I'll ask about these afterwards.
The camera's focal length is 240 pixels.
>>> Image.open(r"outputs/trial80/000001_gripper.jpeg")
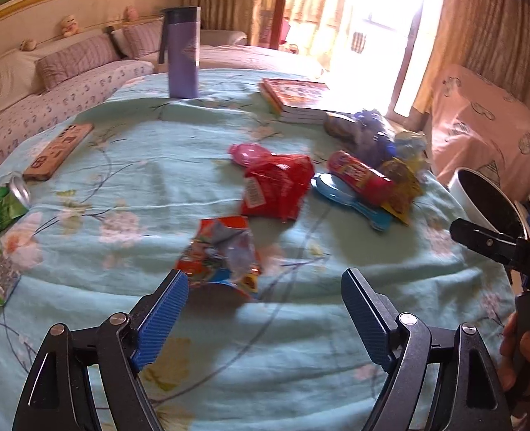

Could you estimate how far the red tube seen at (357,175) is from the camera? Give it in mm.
245 mm.
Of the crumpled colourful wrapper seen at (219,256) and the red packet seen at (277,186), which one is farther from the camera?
The red packet.
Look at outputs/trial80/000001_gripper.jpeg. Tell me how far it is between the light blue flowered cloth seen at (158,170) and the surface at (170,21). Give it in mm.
285 mm.
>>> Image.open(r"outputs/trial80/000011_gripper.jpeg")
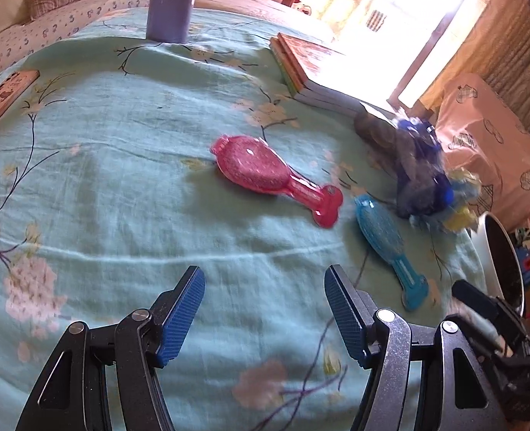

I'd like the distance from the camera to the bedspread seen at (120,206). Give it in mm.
127 mm.
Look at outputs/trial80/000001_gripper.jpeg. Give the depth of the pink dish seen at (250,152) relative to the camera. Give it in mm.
279 mm.
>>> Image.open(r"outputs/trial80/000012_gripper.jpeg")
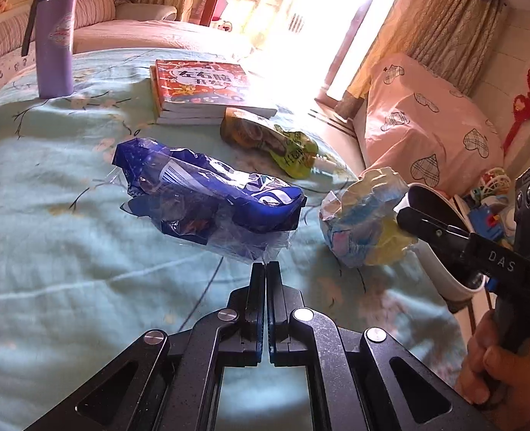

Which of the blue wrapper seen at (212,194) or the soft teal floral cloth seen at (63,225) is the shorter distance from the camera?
The blue wrapper.
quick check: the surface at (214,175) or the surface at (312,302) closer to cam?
The surface at (214,175).
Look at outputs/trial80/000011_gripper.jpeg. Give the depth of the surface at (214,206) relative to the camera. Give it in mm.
149 mm.
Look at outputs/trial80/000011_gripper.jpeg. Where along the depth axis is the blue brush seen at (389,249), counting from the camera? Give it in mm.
165 mm.
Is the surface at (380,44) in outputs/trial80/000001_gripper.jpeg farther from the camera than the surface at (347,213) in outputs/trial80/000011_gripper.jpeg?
Yes.
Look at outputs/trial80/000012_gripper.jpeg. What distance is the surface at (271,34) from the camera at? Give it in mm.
2654 mm.
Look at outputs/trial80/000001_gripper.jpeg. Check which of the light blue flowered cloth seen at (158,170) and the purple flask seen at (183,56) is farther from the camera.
The purple flask.
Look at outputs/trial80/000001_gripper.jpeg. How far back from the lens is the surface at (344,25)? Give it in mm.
2448 mm.
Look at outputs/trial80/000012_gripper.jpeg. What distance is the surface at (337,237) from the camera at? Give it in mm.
177 mm.
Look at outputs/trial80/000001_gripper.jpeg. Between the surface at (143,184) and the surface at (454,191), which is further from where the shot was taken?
The surface at (454,191).
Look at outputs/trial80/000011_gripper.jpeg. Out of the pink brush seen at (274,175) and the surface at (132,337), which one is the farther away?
The pink brush seen at (274,175).
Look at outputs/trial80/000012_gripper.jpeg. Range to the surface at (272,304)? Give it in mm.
87 mm.
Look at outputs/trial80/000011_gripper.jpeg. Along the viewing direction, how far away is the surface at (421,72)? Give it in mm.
1478 mm.
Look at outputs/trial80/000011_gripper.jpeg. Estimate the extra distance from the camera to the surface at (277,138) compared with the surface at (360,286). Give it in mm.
52 mm.
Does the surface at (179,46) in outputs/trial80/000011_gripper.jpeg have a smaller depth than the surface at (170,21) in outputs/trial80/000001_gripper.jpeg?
Yes.
